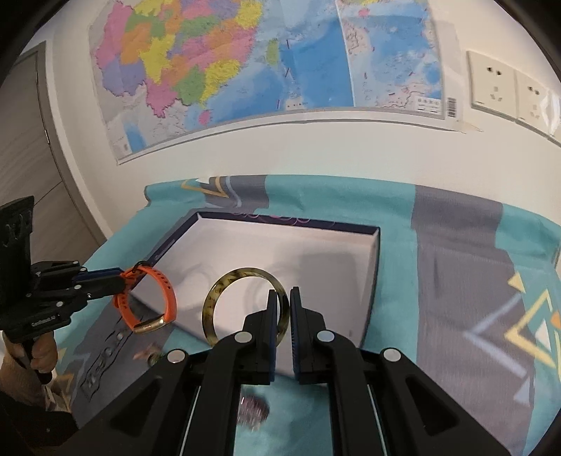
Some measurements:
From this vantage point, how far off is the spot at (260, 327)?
0.087 m
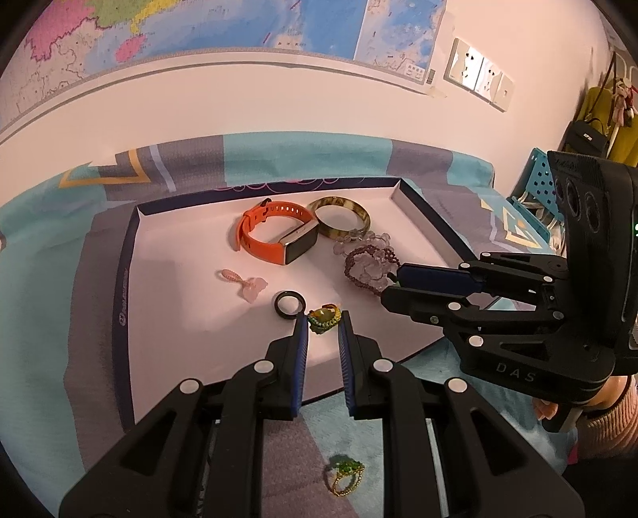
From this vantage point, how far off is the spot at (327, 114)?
0.296 m
